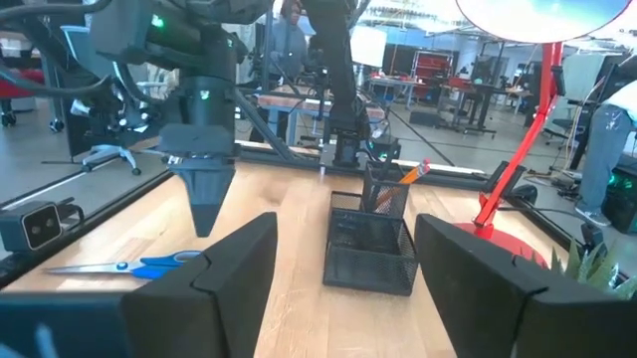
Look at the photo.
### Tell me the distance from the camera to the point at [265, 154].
0.801 m.

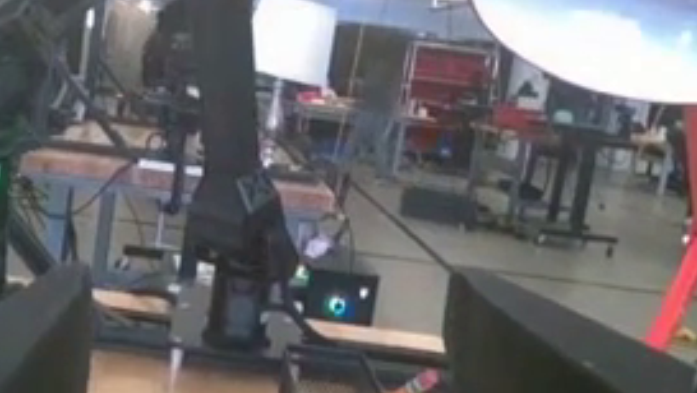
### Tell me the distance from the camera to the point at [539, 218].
4.965 m.

